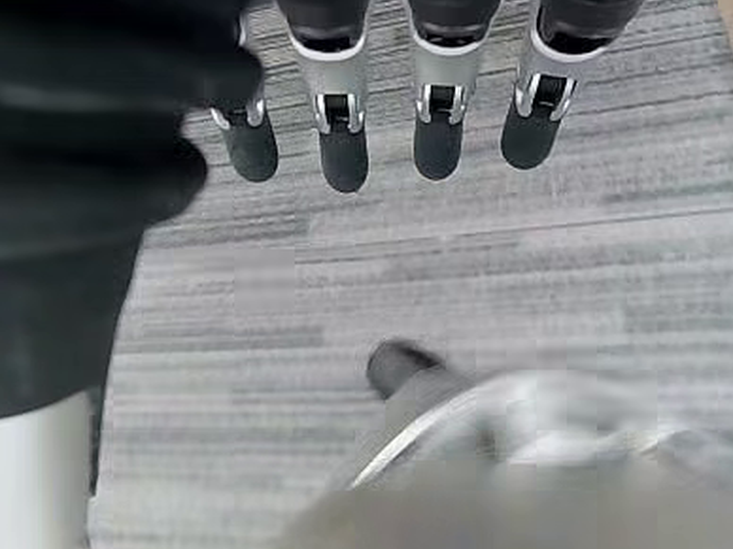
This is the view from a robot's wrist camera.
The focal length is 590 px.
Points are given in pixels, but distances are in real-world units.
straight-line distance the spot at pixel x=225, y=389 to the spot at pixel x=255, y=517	132 millimetres
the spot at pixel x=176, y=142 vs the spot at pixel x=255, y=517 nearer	The spot at pixel x=176, y=142
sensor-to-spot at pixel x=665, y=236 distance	540 millimetres
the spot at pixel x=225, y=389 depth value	609 millimetres
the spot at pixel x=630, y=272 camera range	541 millimetres
